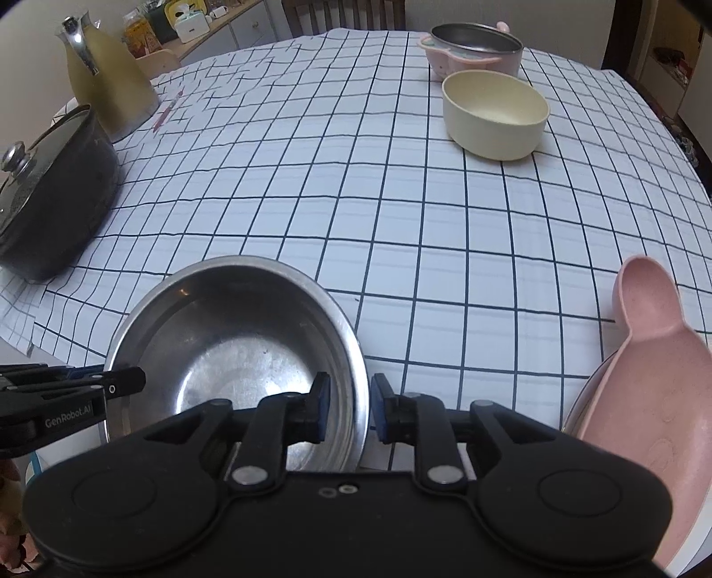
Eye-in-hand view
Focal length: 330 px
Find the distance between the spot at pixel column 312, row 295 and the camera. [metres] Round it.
Estimated at 0.17 metres.

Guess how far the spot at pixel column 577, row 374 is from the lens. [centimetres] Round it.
That's 19 centimetres.

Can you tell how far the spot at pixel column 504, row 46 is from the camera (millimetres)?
Roughly 309 millimetres.

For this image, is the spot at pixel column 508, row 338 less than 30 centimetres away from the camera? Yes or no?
yes

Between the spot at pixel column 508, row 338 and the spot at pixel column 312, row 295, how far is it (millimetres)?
Around 140 millimetres, point to point.

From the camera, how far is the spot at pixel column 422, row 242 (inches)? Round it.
The depth is 10 inches.

